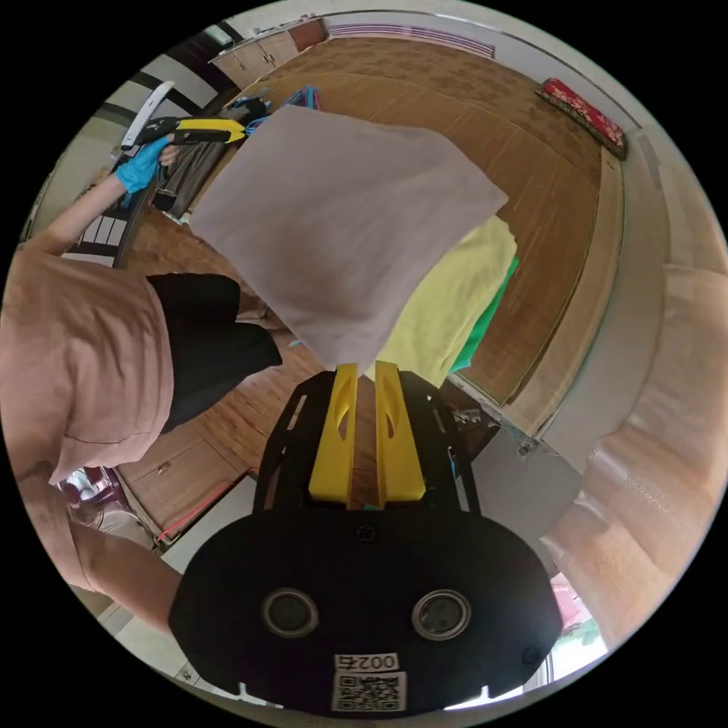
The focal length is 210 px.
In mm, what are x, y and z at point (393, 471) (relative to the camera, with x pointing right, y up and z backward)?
(9, -35, -66)

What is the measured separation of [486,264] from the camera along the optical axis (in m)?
0.27

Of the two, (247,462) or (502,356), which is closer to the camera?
(502,356)

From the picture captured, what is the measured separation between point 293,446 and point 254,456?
199.2cm

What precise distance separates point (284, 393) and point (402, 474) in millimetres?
1526

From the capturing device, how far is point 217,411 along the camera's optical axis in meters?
1.59

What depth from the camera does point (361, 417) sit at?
135.4 cm

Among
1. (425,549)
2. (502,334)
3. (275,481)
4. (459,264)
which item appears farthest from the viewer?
(502,334)

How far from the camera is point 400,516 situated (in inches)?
1.87

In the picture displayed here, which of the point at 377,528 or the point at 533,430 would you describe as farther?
the point at 533,430

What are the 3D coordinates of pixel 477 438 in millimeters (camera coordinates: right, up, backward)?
(702, -443, -1183)

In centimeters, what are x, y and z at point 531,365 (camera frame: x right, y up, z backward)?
(53.0, 0.7, -55.7)

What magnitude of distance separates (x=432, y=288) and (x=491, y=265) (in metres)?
0.11

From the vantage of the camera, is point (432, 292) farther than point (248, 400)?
No

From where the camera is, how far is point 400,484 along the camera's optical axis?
6.2cm

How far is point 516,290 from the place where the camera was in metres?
0.53

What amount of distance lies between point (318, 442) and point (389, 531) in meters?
0.04

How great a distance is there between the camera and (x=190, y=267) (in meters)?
1.15

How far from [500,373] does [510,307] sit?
0.672 ft

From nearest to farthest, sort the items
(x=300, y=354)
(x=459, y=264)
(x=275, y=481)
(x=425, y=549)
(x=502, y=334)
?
(x=425, y=549), (x=275, y=481), (x=459, y=264), (x=502, y=334), (x=300, y=354)

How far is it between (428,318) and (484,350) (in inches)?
14.54

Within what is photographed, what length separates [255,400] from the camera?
151.7cm

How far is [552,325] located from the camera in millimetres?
529
